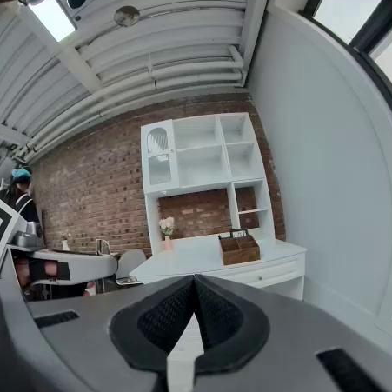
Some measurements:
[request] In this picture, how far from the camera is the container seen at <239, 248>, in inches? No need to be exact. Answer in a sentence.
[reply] The container seen at <239, 248> has a depth from the camera of 26 in.
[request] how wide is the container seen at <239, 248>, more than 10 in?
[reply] No.
